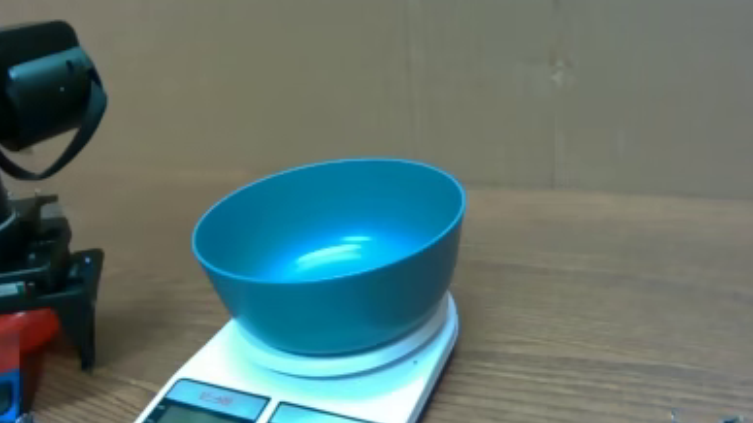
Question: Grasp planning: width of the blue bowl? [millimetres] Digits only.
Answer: 153

